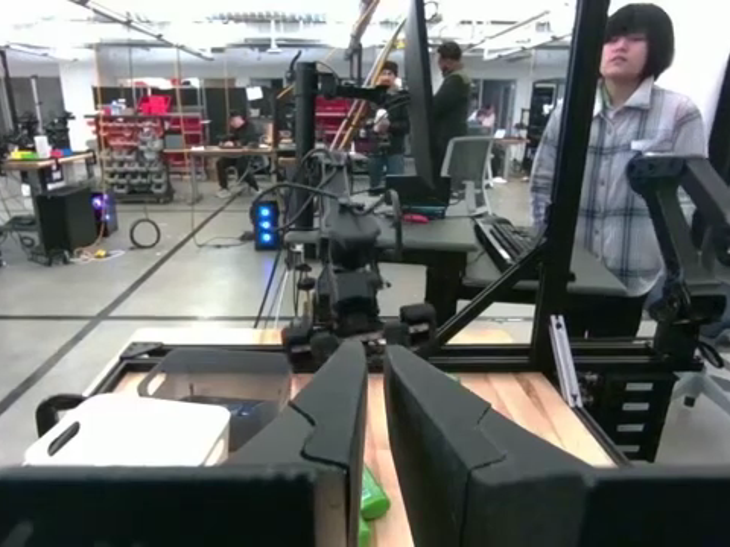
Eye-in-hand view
Operator: Which of these is closer to the viewer: pixel (453,363) or pixel (358,213)?
Robot: Pixel (358,213)
Operator: How far from the camera would you say pixel (345,459) is?
Robot: 6.1 centimetres
Operator: Range to pixel (367,330)?
Robot: 59.7 centimetres
